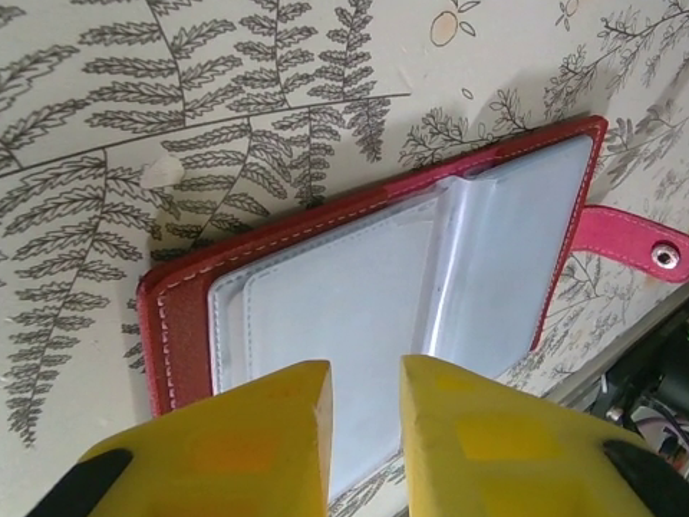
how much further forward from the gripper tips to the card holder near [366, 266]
38 mm
